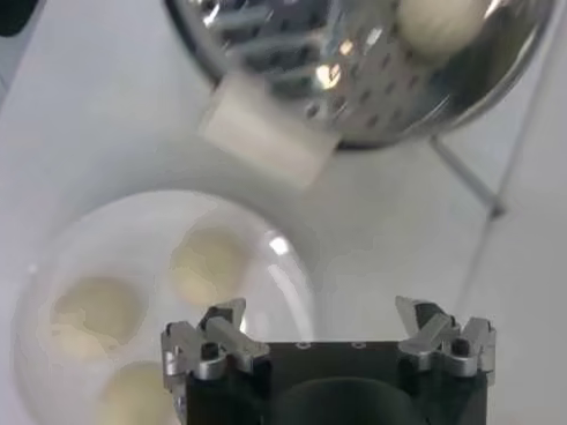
The camera is separated from the steamer at pixel column 313, row 81 by 30.7cm.
From where the picture was taken, pixel column 98, row 134 is about 40.6cm away.
Pixel column 394, row 89 is at a depth of 32.5cm.
The Euclidean distance from pixel column 551, row 401 to the steamer at pixel column 313, row 81 measures 60.6cm.
